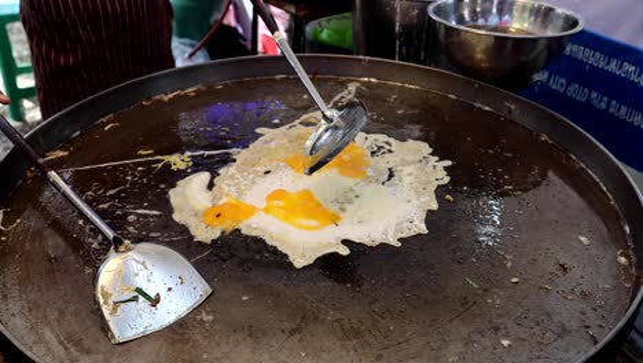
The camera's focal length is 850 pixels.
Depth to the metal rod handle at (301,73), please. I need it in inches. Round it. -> Roughly 41 in.
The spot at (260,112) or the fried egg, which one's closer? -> Should be the fried egg.
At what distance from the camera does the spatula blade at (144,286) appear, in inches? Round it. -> It's roughly 34 in from the lens.
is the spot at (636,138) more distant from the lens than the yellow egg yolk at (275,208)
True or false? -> true
